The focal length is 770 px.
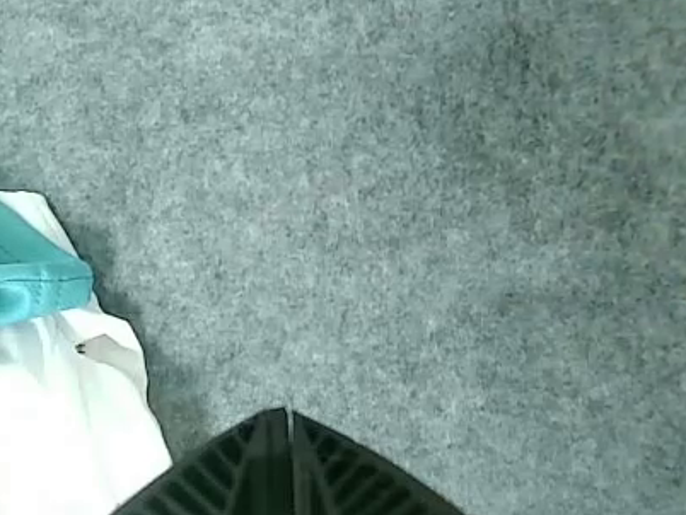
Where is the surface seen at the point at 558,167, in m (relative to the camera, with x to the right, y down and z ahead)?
(0.067, -0.028, 0.242)

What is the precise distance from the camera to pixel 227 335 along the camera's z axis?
0.818ft

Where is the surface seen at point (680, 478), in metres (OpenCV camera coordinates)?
(0.109, 0.071, 0.247)

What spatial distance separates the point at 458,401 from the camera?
0.248 m

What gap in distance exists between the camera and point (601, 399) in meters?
0.247

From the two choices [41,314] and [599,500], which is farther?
[599,500]

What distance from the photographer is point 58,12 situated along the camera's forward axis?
0.805ft

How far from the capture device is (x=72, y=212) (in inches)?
9.77

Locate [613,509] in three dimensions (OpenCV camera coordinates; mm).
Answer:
(88, 82, 248)

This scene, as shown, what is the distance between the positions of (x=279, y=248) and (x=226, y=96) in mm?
50

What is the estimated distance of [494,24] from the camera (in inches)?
9.47

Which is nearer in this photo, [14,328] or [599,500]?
[14,328]

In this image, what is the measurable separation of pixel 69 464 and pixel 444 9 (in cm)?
17.5

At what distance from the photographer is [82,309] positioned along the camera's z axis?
23.8cm

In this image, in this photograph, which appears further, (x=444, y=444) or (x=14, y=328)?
(x=444, y=444)

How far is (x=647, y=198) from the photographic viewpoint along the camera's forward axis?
0.242 m

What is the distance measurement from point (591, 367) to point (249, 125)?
133 millimetres

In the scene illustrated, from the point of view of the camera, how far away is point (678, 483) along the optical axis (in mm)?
247

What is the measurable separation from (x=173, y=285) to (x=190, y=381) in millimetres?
32

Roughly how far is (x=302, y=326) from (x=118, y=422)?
6.4 centimetres

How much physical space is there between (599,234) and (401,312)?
0.066 meters
